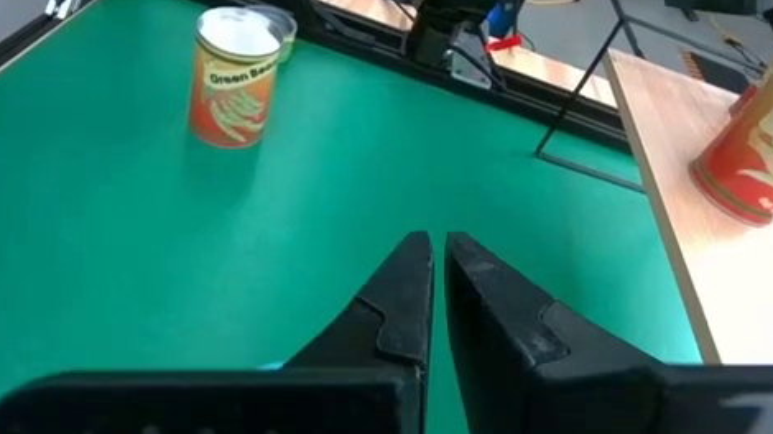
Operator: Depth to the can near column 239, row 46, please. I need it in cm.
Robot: 40.5
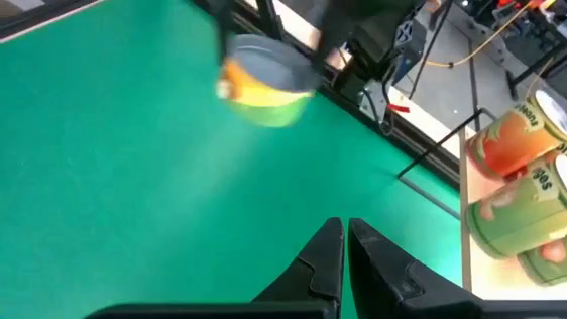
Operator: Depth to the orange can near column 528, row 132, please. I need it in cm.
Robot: 36.7
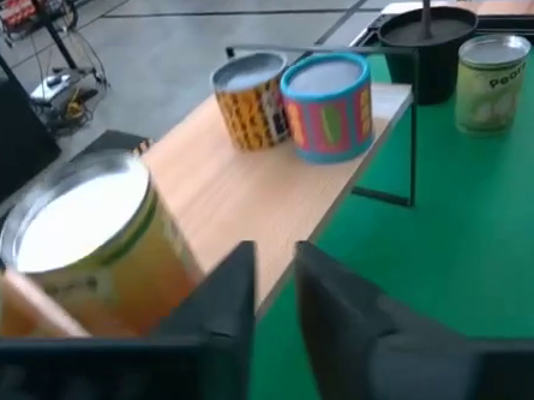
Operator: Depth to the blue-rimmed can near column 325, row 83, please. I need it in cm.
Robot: 27.2
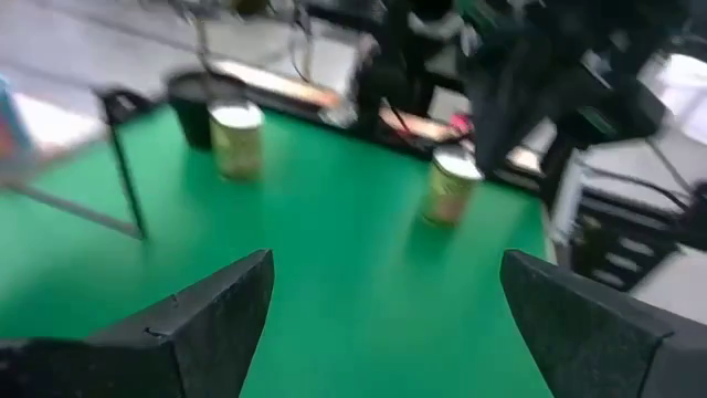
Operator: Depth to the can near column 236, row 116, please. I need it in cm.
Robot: 50.3
